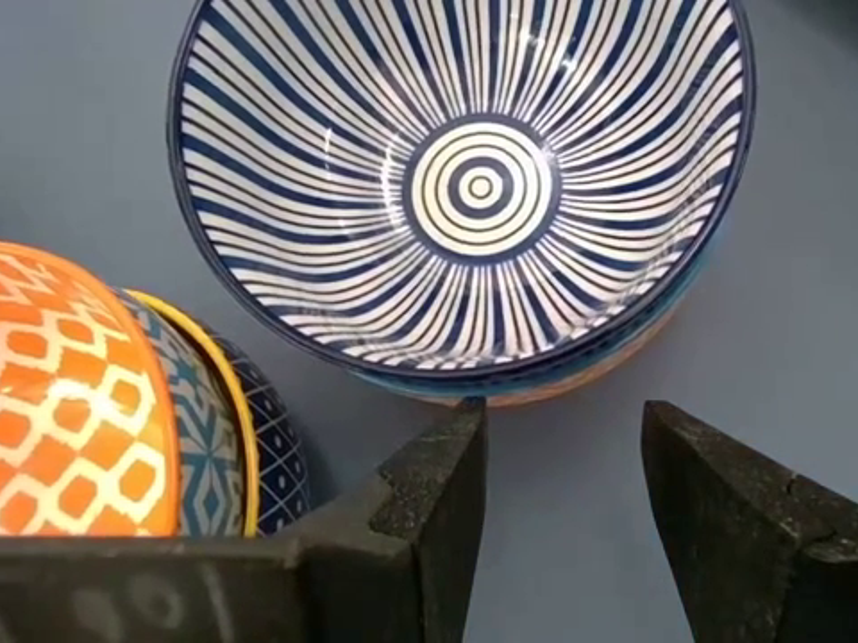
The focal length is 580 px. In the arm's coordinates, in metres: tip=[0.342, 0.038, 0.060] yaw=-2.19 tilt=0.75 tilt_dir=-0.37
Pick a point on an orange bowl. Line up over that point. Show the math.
Orange bowl: at (54, 422)
Spot straight below the gripper: (598, 466)
Offset right in the image: about -0.146 m
Offset up in the image: about 0.009 m
Image right, in the arm's axes = (cos(yaw), sin(yaw)) = (cos(-2.19), sin(-2.19)) = (-0.580, -0.814)
Image up, in the arm's axes = (-sin(yaw), cos(yaw)) = (0.814, -0.580)
Move = offset right * image right + offset up * image up = -0.146 * (-0.580, -0.814) + 0.009 * (0.814, -0.580) = (0.092, 0.114) m
New position = tip + move = (0.342, 0.038) + (0.092, 0.114) = (0.434, 0.152) m
Distance to move = sqrt(0.092^2 + 0.114^2) = 0.146 m
Already lined up (within 0.02 m)? 0.146 >= 0.02, so no
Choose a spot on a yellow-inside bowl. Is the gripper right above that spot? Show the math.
Yellow-inside bowl: at (186, 324)
Spot straight below the gripper: (598, 466)
Offset right in the image: about -0.094 m
Offset up in the image: about 0.028 m
Image right, in the arm's axes = (cos(yaw), sin(yaw)) = (cos(-2.19), sin(-2.19)) = (-0.580, -0.814)
Image up, in the arm's axes = (-sin(yaw), cos(yaw)) = (0.814, -0.580)
Move = offset right * image right + offset up * image up = -0.094 * (-0.580, -0.814) + 0.028 * (0.814, -0.580) = (0.077, 0.060) m
New position = tip + move = (0.342, 0.038) + (0.077, 0.060) = (0.419, 0.098) m
Distance to move = sqrt(0.077^2 + 0.060^2) = 0.098 m
Lined up (within 0.02 m)? 0.098 >= 0.02, so no
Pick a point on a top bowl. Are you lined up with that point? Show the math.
Top bowl: at (456, 161)
Spot straight below the gripper: (598, 466)
Offset right in the image: about -0.034 m
Offset up in the image: about 0.082 m
Image right, in the arm's axes = (cos(yaw), sin(yaw)) = (cos(-2.19), sin(-2.19)) = (-0.580, -0.814)
Image up, in the arm's axes = (-sin(yaw), cos(yaw)) = (0.814, -0.580)
Move = offset right * image right + offset up * image up = -0.034 * (-0.580, -0.814) + 0.082 * (0.814, -0.580) = (0.086, -0.020) m
New position = tip + move = (0.342, 0.038) + (0.086, -0.020) = (0.428, 0.018) m
Distance to move = sqrt(0.086^2 + (-0.020)^2) = 0.088 m
Lined up (within 0.02 m)? 0.088 >= 0.02, so no
